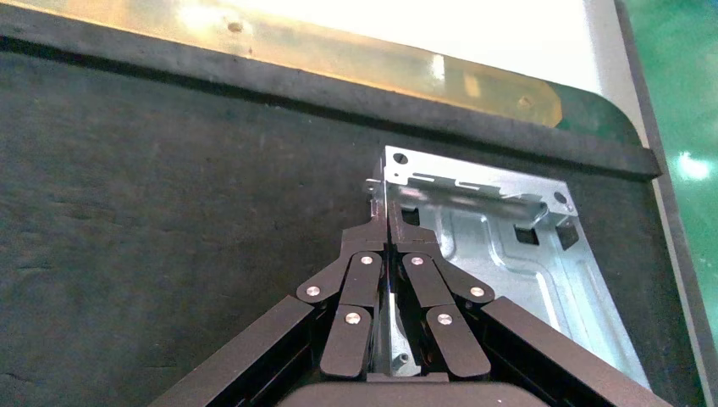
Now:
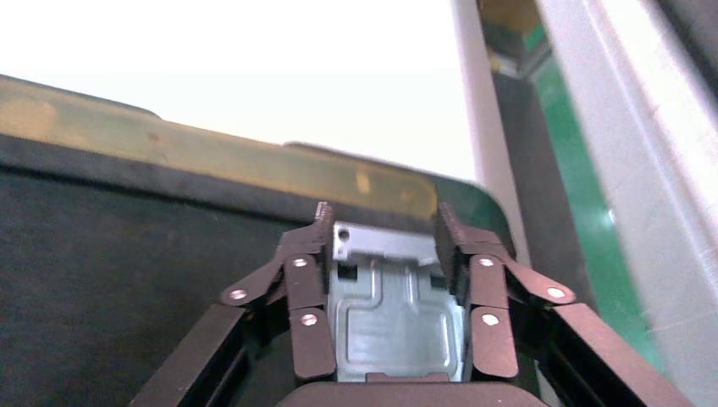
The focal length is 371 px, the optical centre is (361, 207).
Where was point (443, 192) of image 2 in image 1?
[564, 100]
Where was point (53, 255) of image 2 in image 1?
[142, 155]
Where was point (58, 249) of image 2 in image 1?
[146, 149]
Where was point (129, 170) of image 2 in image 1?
[213, 62]
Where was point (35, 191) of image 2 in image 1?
[116, 84]
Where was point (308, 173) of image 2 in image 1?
[410, 72]
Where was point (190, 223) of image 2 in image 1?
[284, 125]
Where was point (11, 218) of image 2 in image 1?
[95, 113]
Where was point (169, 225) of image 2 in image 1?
[261, 126]
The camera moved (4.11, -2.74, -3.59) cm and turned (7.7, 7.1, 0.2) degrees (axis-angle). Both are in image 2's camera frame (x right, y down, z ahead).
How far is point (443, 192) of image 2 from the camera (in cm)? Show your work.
Match in image 1: (564, 100)
Lens distortion: small
Without the rotation = (564, 100) rotated by (-7.7, -7.1, -0.2) degrees = (503, 156)
Shift in x = 503 − 443 = 60 px
Pixels from centre = 503 − 361 = 142 px
Depth = (focal length × move right − pixels from centre × move ahead) ÷ shift = (371 × 4.11 − 142 × (-3.59)) ÷ 60 = (1524.81 − (-509.78)) ÷ 60 = 2034.59 ÷ 60 = 33.9 cm
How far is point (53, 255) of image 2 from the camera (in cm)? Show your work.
Match in image 1: (142, 155)
Lens distortion: small
Without the rotation = (142, 155) rotated by (-7.7, -7.1, -0.2) degrees = (77, 204)
Shift in y = 204 − 255 = -51 px
Pixels from centre = 204 − 207 = -3 px
Depth = (focal length × move down − pixels from centre × move ahead) ÷ shift = (371 × (-2.74) − (-3) × (-3.59)) ÷ (-51) = (-1016.54 − 10.77) ÷ (-51) = -1027.31 ÷ (-51) = 20.1 cm
